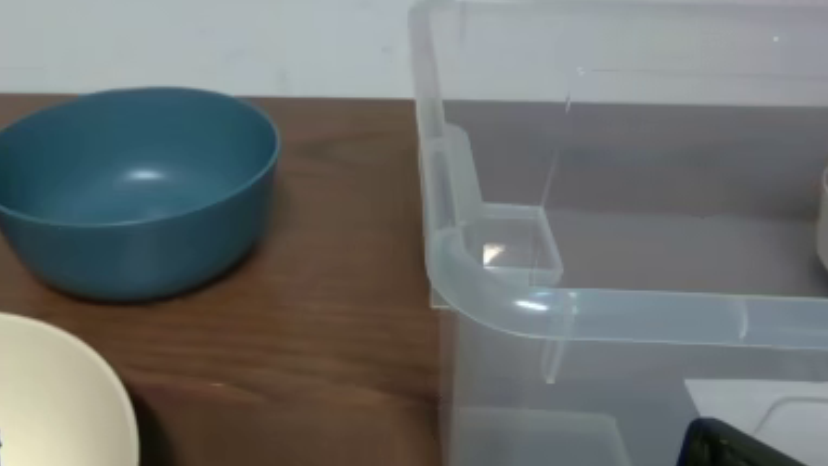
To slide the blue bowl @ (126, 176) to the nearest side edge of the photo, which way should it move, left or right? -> left
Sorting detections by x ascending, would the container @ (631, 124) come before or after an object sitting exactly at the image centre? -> after
